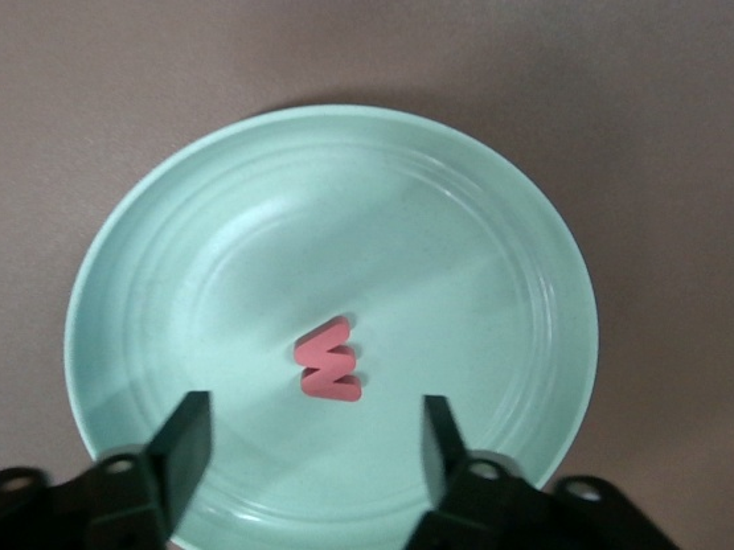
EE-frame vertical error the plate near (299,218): up by 6.7cm
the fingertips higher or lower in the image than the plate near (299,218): lower
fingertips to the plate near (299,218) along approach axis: 4.0cm
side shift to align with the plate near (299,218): left by 0.9cm
